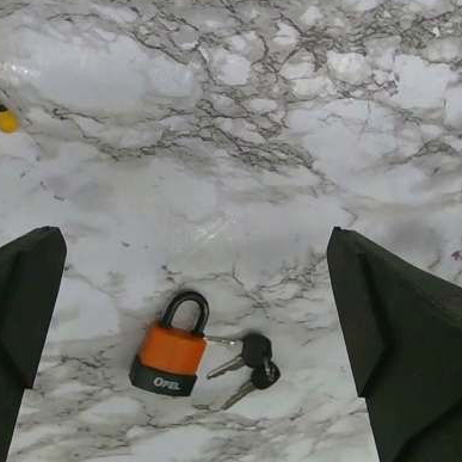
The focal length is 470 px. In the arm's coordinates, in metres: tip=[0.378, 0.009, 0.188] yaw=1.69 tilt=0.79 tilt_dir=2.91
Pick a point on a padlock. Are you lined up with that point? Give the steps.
Padlock: at (166, 363)
Spot straight below the gripper: (122, 174)
Offset right in the picture ~ 0.025 m
Offset up in the picture ~ -0.131 m
Picture right, in the arm's axes = (cos(yaw), sin(yaw)) = (cos(1.69), sin(1.69)) = (-0.119, 0.993)
Picture up, in the arm's axes = (-sin(yaw), cos(yaw)) = (-0.993, -0.119)
Move = offset right * picture right + offset up * picture up = 0.025 * (-0.119, 0.993) + (-0.131) * (-0.993, -0.119) = (0.127, 0.040) m
Target = tip + move = (0.378, 0.009) + (0.127, 0.040) = (0.505, 0.049) m
Distance to move = sqrt(0.127**2 + 0.040**2) = 0.133 m
Lined up (within 0.02 m)? 0.133 >= 0.02, so no
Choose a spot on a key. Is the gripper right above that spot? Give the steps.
Key: at (262, 381)
Spot straight below the gripper: (122, 174)
Offset right in the picture ~ 0.106 m
Offset up in the picture ~ -0.170 m
Picture right, in the arm's axes = (cos(yaw), sin(yaw)) = (cos(1.69), sin(1.69)) = (-0.119, 0.993)
Picture up, in the arm's axes = (-sin(yaw), cos(yaw)) = (-0.993, -0.119)
Move = offset right * picture right + offset up * picture up = 0.106 * (-0.119, 0.993) + (-0.170) * (-0.993, -0.119) = (0.156, 0.125) m
Target = tip + move = (0.378, 0.009) + (0.156, 0.125) = (0.534, 0.134) m
Distance to move = sqrt(0.156**2 + 0.125**2) = 0.200 m
Lined up (within 0.02 m)? 0.200 >= 0.02, so no
